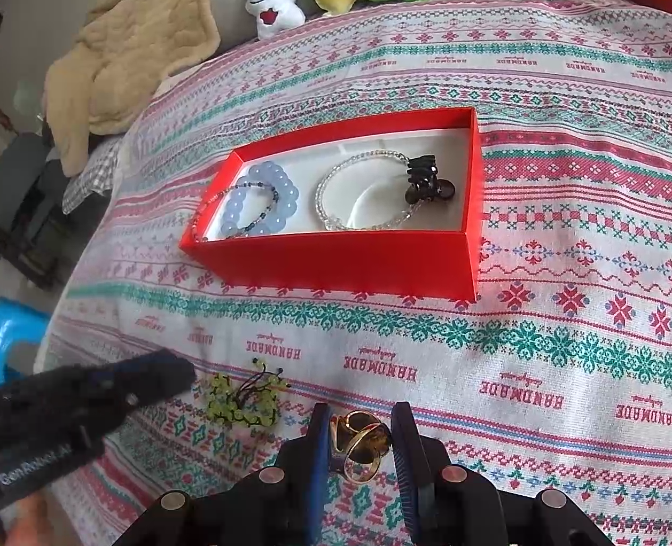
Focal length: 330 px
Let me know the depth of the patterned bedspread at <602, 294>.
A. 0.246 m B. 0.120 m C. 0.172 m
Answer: B.
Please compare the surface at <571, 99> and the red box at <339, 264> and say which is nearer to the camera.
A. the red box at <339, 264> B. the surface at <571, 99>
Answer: A.
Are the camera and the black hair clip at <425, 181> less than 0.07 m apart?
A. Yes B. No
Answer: B.
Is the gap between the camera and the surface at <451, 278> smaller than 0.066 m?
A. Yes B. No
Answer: B.
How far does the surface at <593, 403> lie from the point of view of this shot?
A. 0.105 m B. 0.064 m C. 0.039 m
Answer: A.
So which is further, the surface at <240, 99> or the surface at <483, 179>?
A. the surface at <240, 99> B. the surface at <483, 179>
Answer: A.
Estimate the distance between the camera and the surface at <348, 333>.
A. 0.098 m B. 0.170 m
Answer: B.
